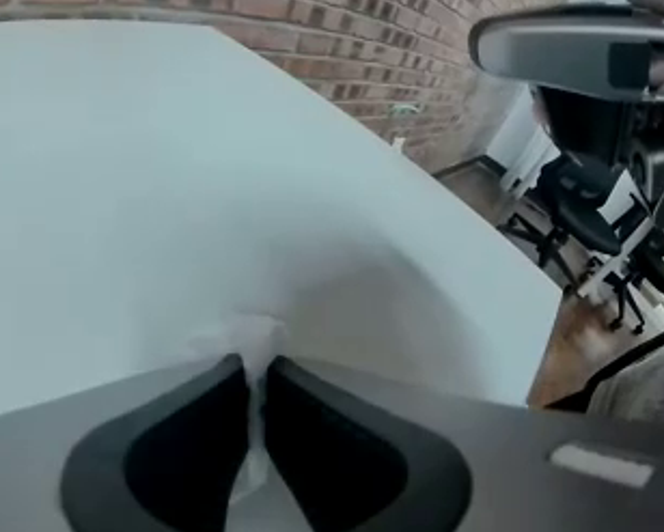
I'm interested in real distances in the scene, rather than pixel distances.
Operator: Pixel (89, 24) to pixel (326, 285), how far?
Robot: My estimate is 45.6 centimeters.
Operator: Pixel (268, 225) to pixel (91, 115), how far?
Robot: My estimate is 15.6 centimeters.
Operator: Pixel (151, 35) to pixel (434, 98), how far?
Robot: My estimate is 126.8 centimeters.
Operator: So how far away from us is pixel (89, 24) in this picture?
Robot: I'd say 27.0 centimeters.
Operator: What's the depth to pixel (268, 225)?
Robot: Estimated at 17.9 centimeters.
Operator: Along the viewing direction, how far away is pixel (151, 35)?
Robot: Roughly 30.9 centimeters from the viewpoint.
